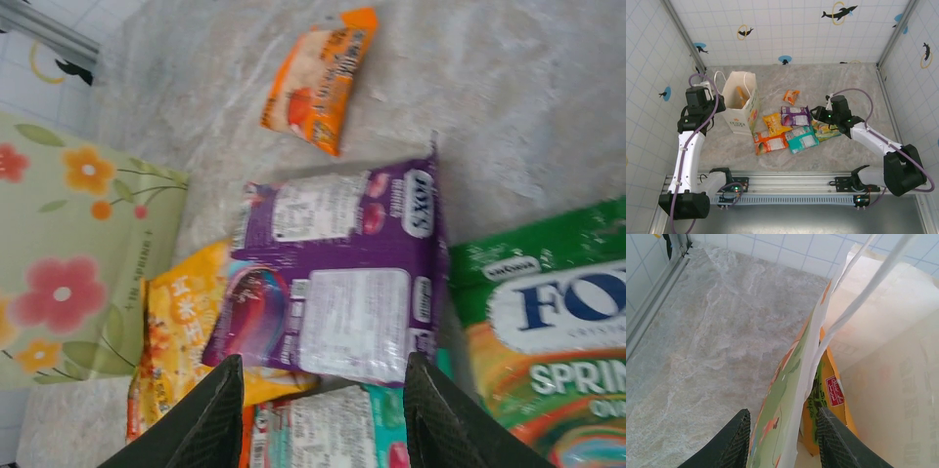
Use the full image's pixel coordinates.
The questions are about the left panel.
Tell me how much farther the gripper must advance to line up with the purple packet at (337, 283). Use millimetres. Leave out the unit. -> 106
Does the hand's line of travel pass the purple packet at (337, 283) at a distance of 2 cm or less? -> nope
